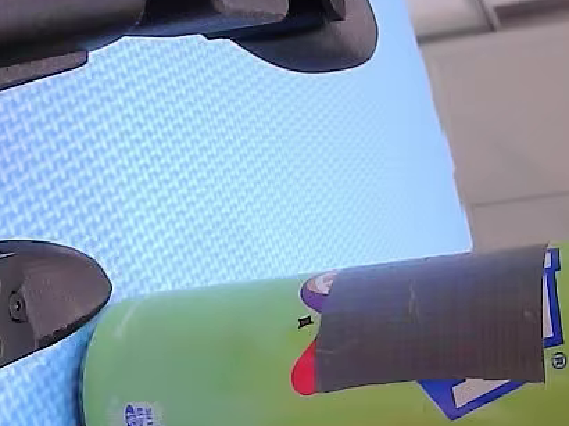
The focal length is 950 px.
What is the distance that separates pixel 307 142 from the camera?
39.2 cm

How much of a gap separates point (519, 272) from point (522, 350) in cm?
1.9

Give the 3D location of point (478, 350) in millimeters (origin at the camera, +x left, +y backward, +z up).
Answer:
(-39, -181, -27)

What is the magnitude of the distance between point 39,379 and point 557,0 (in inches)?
96.63

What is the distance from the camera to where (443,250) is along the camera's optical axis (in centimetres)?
57.4

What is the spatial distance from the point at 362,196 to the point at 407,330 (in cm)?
26.2

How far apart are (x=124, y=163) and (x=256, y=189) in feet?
0.281

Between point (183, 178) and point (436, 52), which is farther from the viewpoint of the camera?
point (436, 52)

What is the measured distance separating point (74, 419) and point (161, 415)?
0.089ft

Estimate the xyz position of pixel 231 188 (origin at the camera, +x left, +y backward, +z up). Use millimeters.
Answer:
(18, -321, 9)

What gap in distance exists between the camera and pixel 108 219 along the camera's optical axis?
0.821ft

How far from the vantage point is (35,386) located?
0.693ft

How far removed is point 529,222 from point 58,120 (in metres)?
2.380

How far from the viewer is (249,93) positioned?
13.67 inches

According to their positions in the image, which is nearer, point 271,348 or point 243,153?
point 271,348

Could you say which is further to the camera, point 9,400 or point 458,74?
point 458,74

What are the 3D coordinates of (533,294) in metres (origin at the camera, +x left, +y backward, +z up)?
(-0.051, -0.182, -0.016)

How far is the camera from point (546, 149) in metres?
2.419

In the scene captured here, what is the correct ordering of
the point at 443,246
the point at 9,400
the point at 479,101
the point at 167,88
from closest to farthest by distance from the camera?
1. the point at 9,400
2. the point at 167,88
3. the point at 443,246
4. the point at 479,101

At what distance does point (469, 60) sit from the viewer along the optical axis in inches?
95.63

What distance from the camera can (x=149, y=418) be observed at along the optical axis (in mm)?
211

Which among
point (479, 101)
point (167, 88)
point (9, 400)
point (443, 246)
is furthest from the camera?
point (479, 101)

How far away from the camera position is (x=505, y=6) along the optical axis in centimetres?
247.6
